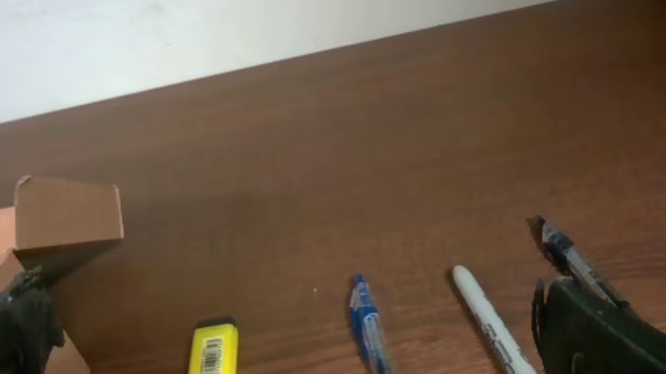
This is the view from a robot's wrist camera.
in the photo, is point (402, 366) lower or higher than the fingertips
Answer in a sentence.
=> Point (402, 366) is lower in the photo.
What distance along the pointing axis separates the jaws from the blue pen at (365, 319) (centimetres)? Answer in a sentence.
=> Counting only the direction the gripper points, the blue pen at (365, 319) is ahead of the jaw tips by 13.4 centimetres.
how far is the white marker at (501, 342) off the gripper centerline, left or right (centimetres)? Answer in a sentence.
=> The left/right gap between the gripper fingers and the white marker at (501, 342) measures 10.3 centimetres to the right.
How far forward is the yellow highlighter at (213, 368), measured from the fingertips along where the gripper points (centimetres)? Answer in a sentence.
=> The axial distance from the jaws to the yellow highlighter at (213, 368) is 11.0 centimetres.
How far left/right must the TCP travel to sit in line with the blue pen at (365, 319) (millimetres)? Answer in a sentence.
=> To be in line with the blue pen at (365, 319), the fingertips should slide 37 millimetres to the right.
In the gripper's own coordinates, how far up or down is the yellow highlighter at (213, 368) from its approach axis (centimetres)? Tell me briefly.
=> Shift 15.4 centimetres down.
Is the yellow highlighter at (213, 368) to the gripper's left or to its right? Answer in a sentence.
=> For alignment with the yellow highlighter at (213, 368), the direction of travel is left.
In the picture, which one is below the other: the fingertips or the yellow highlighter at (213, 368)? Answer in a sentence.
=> The yellow highlighter at (213, 368) appears below the fingertips in the picture.
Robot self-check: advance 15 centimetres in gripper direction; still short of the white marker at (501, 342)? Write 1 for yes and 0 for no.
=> 0
